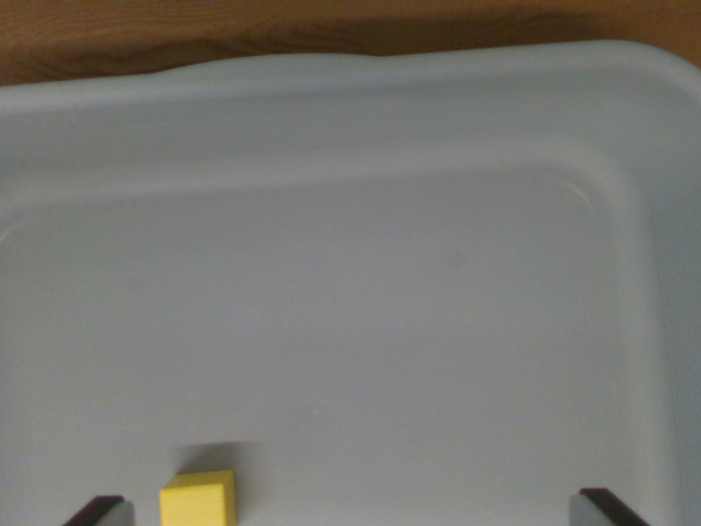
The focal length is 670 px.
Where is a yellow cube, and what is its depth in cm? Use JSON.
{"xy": [198, 500], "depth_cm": 46.1}
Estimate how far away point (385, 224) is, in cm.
51.8
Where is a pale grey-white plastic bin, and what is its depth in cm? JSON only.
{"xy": [362, 99], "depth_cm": 45.8}
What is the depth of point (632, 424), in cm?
51.4
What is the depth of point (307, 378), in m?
0.512
